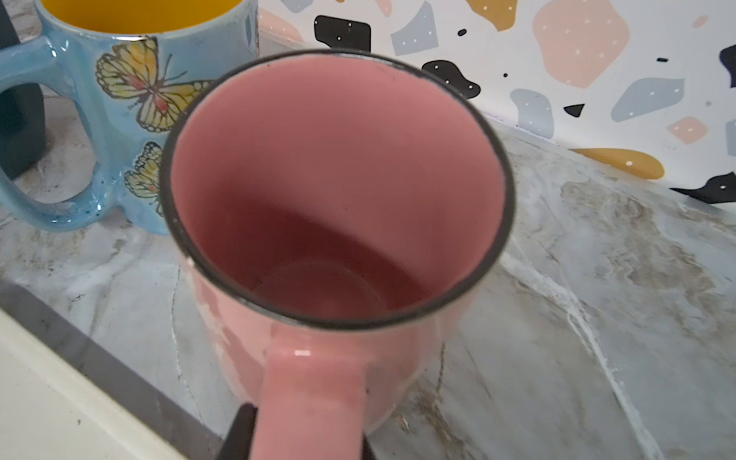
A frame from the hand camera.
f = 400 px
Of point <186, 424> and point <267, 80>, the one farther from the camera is point <186, 424>.
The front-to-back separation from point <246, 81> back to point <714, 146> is 0.203m.
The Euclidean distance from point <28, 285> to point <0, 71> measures 0.107m.
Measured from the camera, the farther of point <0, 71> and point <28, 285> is point <28, 285>.
